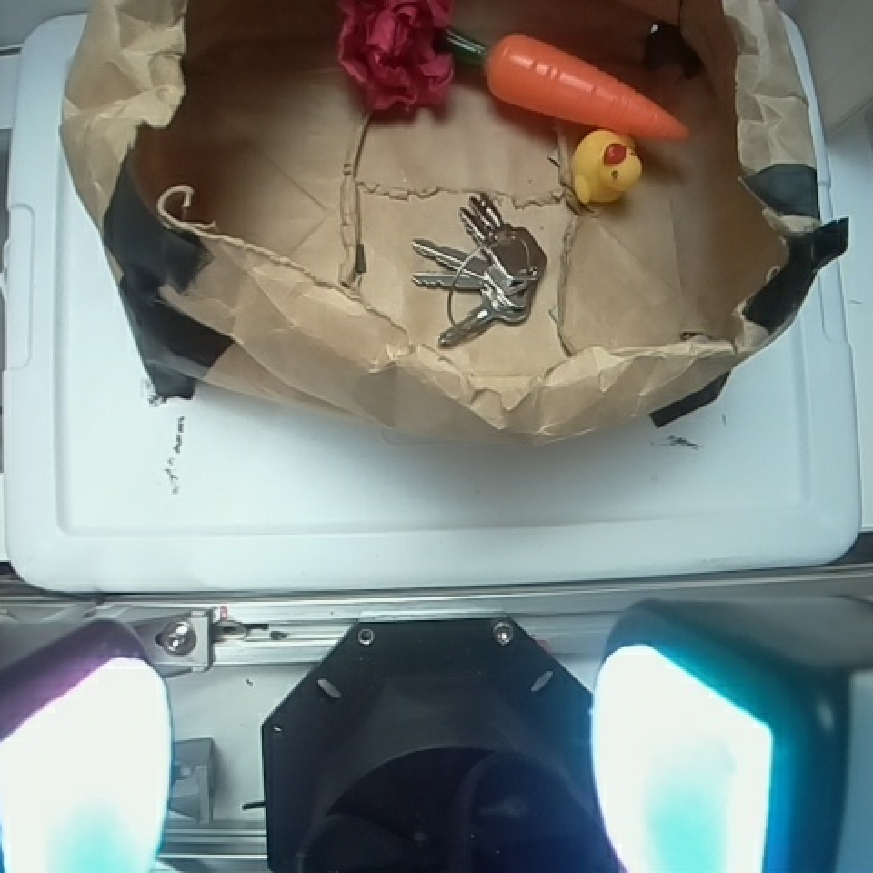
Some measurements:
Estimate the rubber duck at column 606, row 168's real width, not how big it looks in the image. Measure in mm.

31

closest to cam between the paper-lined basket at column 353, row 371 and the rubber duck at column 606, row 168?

paper-lined basket

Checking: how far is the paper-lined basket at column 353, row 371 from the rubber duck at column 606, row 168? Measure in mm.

178

